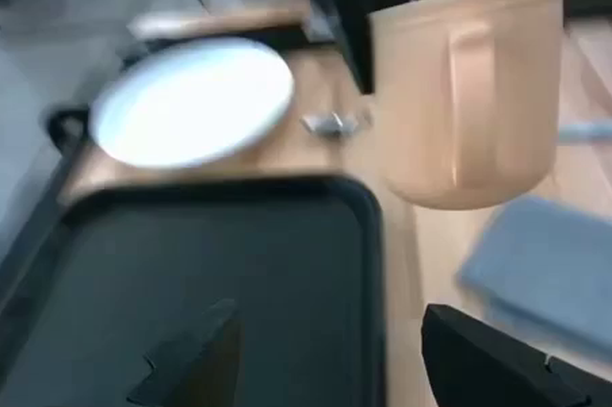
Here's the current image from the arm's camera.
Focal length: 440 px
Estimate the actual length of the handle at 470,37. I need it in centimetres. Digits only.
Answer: 6.0
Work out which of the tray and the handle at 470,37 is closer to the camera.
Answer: handle
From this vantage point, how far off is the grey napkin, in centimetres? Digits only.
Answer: 33.5
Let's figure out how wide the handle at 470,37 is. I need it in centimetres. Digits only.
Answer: 1.6
